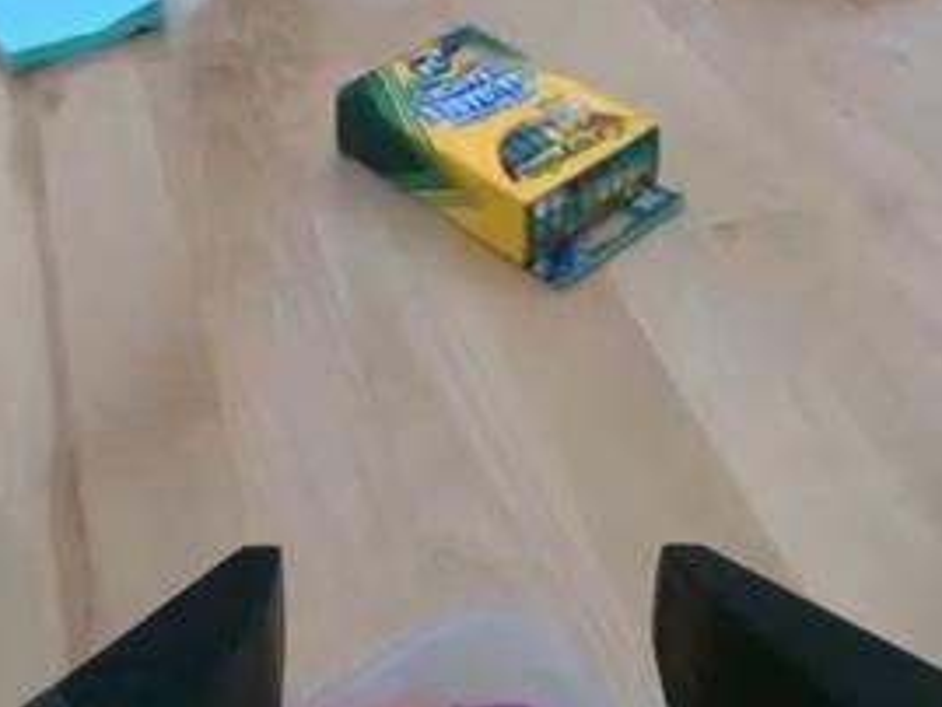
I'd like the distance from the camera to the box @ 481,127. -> 0.405 m
